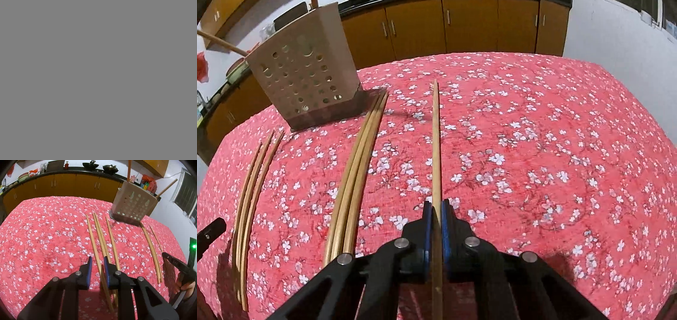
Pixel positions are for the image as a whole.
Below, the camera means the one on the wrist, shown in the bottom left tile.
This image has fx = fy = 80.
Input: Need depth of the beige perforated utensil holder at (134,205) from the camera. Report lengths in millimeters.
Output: 207 mm
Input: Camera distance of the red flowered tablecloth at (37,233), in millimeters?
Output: 145 mm
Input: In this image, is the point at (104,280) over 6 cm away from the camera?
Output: yes
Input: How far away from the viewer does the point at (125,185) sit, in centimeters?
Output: 15.7 cm
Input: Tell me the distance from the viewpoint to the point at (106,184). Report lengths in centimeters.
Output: 100.9 cm
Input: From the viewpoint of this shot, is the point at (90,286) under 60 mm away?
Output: no
